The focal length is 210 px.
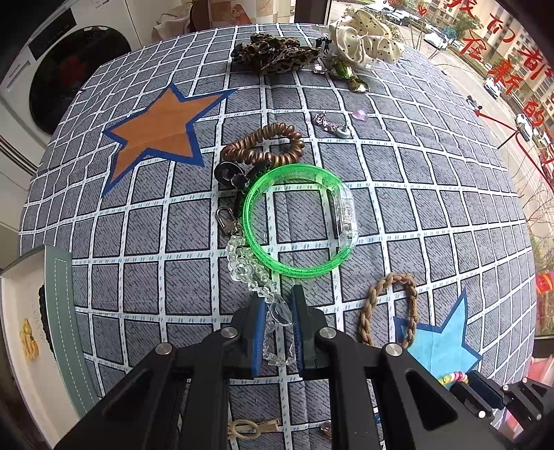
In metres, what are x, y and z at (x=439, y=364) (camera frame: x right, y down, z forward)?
(0.134, 0.107, 0.116)

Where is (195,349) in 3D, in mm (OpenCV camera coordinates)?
(-32, 43, 69)

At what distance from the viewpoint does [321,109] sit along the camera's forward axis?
0.181m

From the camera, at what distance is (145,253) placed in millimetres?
136

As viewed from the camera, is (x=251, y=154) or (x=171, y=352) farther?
(x=251, y=154)

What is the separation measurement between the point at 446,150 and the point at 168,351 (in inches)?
11.71

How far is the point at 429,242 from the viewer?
145mm

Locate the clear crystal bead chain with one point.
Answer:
(258, 277)

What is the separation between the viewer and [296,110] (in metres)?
0.179

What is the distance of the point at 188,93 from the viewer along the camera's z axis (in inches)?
7.26

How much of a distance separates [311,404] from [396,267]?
0.375ft

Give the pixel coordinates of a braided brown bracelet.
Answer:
(390,308)

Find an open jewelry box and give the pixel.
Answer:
(59, 312)

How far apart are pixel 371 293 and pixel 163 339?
0.145 m

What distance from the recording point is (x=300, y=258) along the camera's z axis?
13.8 cm

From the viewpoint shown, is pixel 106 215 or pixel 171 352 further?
pixel 106 215

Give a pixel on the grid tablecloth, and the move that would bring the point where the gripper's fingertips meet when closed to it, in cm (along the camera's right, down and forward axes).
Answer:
[433, 208], offset (13.7, -6.0, 2.3)

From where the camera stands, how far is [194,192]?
0.149m

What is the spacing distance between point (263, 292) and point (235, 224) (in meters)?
0.050

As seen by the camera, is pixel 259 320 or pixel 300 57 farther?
pixel 300 57

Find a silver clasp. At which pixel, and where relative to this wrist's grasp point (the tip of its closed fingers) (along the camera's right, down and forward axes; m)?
(227,222), offset (-0.036, -0.045, 0.014)

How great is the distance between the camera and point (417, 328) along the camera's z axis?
0.126 metres

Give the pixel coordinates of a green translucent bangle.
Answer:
(300, 222)
